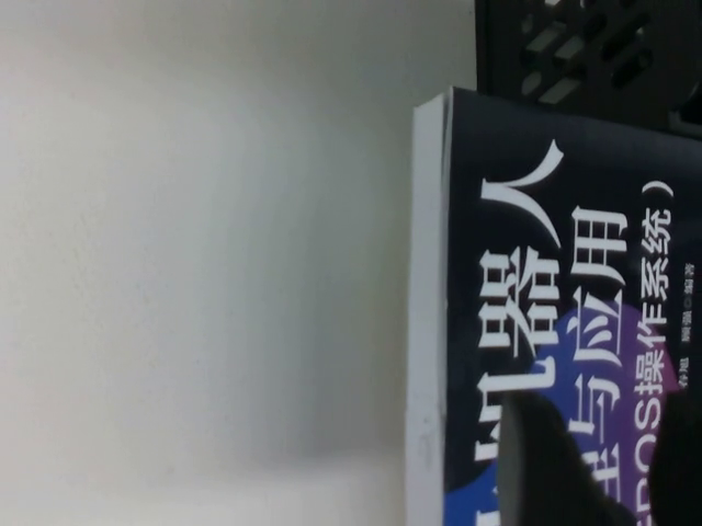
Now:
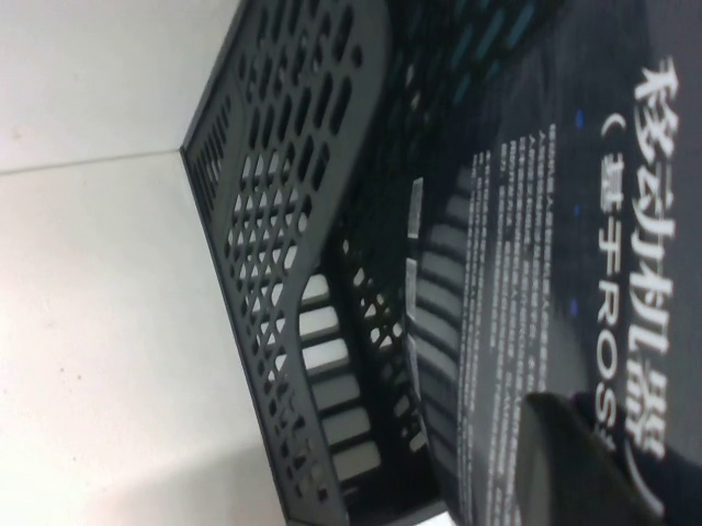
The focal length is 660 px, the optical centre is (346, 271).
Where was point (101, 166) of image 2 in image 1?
out of view
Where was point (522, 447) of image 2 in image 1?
on the gripper
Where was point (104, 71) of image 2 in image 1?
out of view
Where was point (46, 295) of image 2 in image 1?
out of view
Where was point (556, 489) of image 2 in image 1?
on the gripper
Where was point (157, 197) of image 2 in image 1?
out of view
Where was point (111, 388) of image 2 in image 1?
out of view
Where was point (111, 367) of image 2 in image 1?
out of view
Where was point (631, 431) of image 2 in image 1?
moved
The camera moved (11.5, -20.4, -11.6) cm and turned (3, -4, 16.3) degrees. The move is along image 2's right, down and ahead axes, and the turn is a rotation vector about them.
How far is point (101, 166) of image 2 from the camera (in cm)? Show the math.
Same point in image 1: out of view, so can't triangulate
Depth ≈ 47.0 cm
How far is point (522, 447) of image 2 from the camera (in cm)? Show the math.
Same point in image 1: it moves with the camera, so can't triangulate
Depth ≈ 11.0 cm
